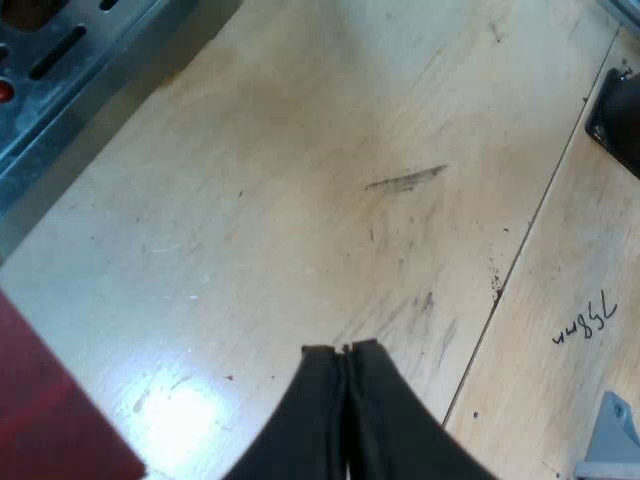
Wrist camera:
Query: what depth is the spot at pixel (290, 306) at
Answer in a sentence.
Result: The range from the camera to the spot at pixel (290, 306) is 13.4 in.
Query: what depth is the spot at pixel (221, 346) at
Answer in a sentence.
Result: The range from the camera to the spot at pixel (221, 346) is 12.5 in.
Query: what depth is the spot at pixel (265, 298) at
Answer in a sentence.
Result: The range from the camera to the spot at pixel (265, 298) is 13.2 in.
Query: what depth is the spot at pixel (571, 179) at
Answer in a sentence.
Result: The range from the camera to the spot at pixel (571, 179) is 18.0 in.
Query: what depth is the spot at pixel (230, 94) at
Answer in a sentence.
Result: The range from the camera to the spot at pixel (230, 94) is 14.2 in.
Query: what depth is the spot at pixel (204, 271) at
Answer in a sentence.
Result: The range from the camera to the spot at pixel (204, 271) is 12.8 in.
